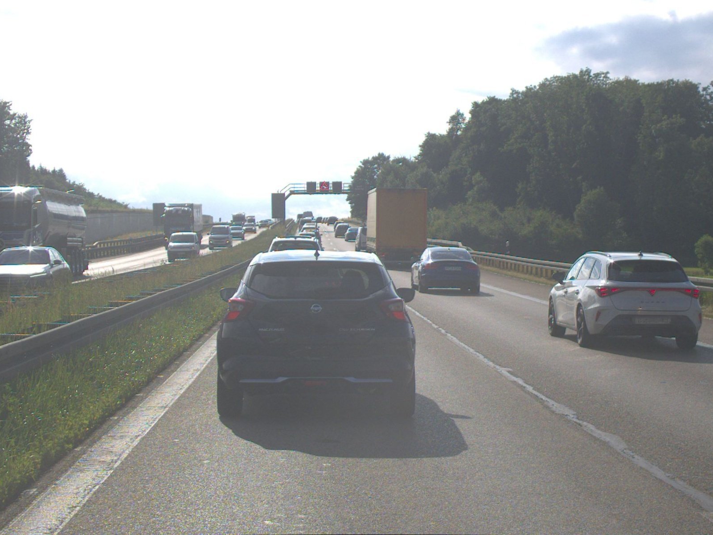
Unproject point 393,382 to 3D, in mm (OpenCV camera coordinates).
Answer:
(314, 960, 12870)

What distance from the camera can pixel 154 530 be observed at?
26.8ft

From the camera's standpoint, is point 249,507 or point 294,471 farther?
point 294,471

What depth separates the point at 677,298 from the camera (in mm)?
21902

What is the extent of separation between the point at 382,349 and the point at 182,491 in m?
3.76

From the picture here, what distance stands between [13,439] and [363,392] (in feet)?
12.2

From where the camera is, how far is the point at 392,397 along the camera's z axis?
13.2m

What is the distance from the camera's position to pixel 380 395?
13.1 metres

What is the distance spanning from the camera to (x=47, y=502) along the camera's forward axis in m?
9.04

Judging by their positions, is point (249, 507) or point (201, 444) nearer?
point (249, 507)

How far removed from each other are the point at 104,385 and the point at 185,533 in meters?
6.16

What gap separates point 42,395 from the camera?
1166 cm

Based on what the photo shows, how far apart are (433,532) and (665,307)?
560 inches

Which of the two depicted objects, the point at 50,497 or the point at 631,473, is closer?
the point at 50,497

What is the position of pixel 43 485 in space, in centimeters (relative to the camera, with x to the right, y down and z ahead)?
(-201, 139, 980)

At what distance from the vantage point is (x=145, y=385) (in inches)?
606

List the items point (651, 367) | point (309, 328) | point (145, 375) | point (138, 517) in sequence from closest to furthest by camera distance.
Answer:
1. point (138, 517)
2. point (309, 328)
3. point (145, 375)
4. point (651, 367)

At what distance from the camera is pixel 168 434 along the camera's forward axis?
1221 centimetres

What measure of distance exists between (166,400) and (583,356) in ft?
26.7

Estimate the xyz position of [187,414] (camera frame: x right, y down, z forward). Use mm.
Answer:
(-1514, 1310, 13719)

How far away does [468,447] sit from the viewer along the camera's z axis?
37.8ft

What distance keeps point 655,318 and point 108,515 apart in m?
14.2

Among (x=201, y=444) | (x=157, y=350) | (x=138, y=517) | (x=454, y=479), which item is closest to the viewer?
(x=138, y=517)
